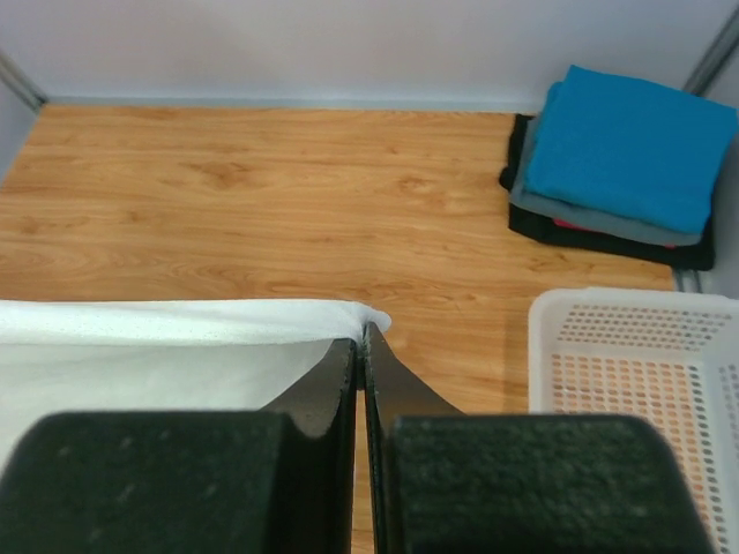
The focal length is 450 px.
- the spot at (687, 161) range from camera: 526 mm
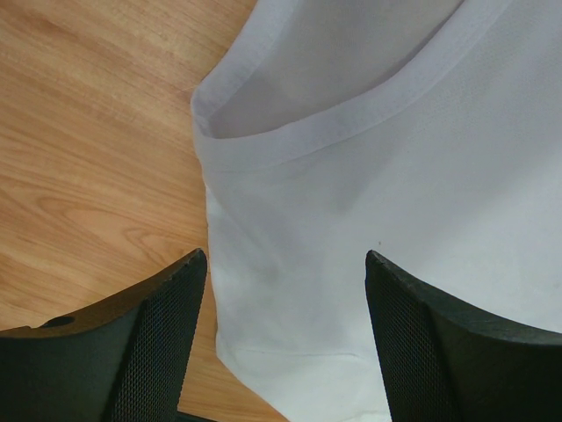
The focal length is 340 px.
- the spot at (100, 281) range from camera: 201 mm
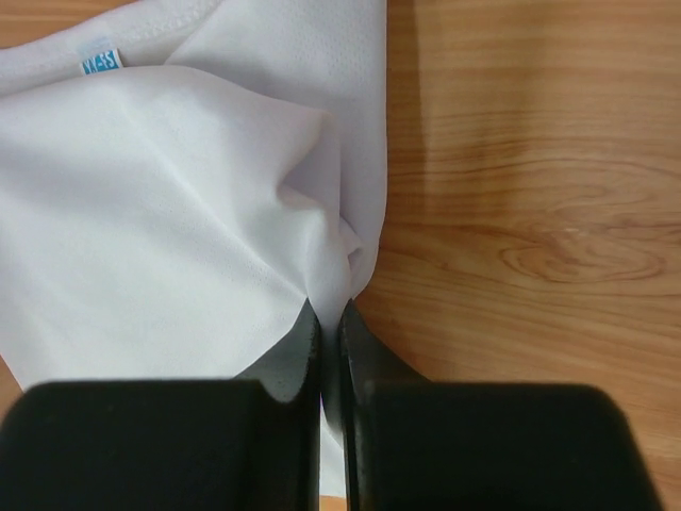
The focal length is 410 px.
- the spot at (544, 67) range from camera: 113 mm
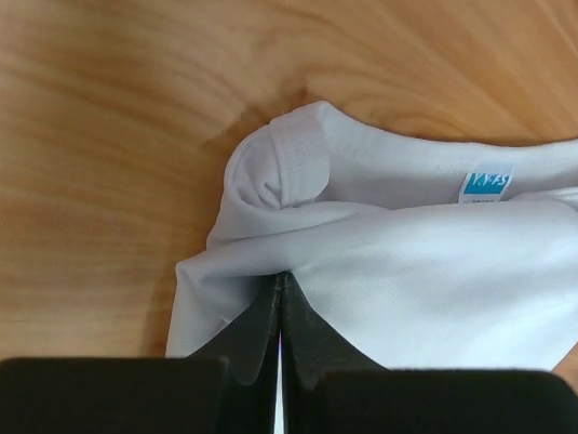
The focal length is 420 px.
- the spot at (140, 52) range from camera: 95 mm
